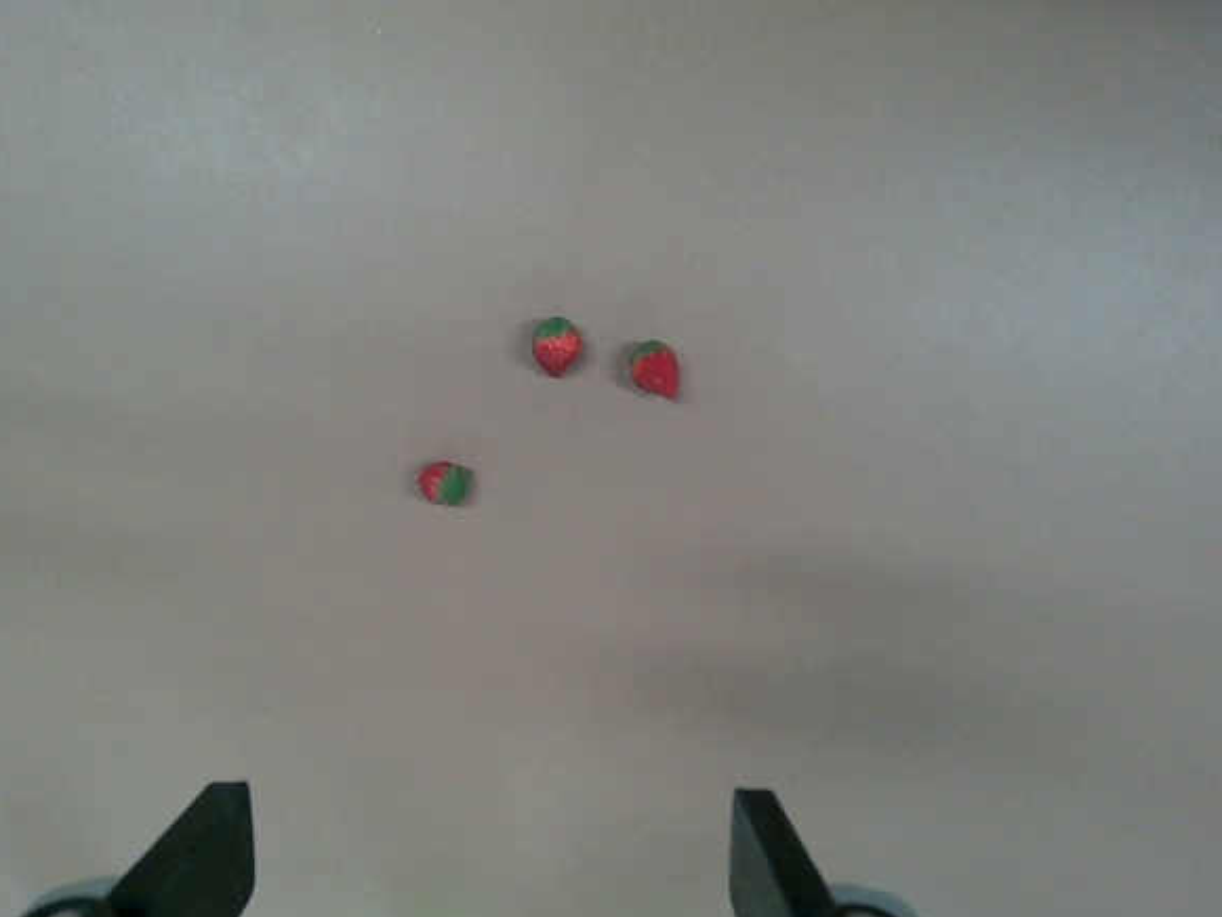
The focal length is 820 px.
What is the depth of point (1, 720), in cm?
62.3
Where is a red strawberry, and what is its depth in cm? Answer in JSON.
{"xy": [655, 367], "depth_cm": 53.0}
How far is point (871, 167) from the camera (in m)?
0.521
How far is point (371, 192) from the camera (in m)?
0.529
